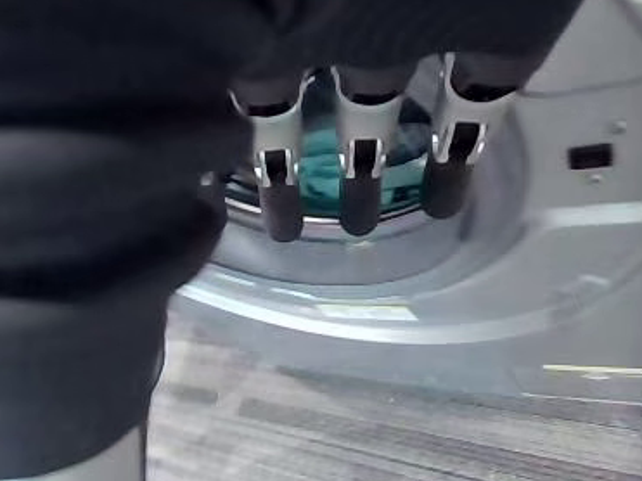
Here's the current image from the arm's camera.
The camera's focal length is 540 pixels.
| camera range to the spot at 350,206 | 17.4 cm |
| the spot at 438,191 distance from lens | 16.6 cm |
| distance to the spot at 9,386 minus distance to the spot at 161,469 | -64.9 cm |
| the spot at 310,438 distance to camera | 62.8 cm |
